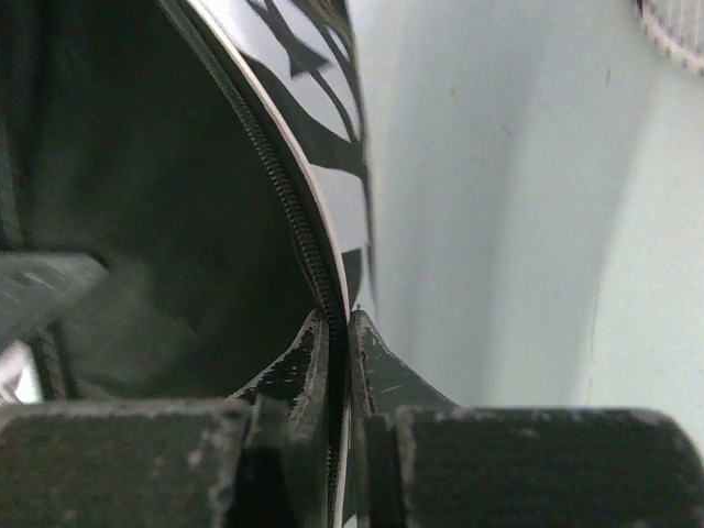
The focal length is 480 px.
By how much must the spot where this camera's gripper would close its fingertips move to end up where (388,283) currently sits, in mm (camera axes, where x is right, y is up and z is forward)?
(31, 4, 199)

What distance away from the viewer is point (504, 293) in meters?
0.302

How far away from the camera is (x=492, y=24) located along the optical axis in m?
0.351

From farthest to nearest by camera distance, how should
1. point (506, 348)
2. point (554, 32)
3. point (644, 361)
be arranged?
point (554, 32) → point (506, 348) → point (644, 361)

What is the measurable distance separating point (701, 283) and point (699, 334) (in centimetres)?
2.7

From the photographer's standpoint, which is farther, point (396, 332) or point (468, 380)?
point (396, 332)

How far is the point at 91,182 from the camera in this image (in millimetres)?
238

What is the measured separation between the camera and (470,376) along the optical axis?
11.86 inches

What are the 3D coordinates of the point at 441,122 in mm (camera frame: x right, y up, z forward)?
(67, 105, 354)

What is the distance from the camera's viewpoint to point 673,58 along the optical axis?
10.90 inches

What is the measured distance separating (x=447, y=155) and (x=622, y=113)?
0.111 metres

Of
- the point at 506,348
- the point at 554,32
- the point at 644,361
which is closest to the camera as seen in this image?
the point at 644,361

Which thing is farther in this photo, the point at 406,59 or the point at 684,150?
the point at 406,59

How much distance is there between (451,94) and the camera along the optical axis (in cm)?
35.6

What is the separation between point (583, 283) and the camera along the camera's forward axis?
27.7 cm

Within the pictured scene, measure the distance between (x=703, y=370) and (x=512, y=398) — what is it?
0.317 feet

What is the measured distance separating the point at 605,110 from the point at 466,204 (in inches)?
3.94

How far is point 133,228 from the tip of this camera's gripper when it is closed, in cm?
14.6

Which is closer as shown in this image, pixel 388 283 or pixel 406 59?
pixel 388 283

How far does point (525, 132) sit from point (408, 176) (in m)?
0.087

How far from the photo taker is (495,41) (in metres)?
0.346

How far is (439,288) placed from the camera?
0.326 metres

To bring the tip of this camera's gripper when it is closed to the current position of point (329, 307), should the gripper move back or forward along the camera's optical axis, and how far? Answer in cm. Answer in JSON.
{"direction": "back", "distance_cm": 2.0}

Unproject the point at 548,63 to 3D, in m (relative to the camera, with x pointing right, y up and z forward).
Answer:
(0.132, 0.135, 0.320)

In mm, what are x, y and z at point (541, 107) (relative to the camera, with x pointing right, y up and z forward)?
(126, 104, 316)

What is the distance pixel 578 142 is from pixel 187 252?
242 millimetres

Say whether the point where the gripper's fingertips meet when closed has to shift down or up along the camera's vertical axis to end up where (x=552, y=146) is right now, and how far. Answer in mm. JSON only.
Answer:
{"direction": "up", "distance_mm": 93}
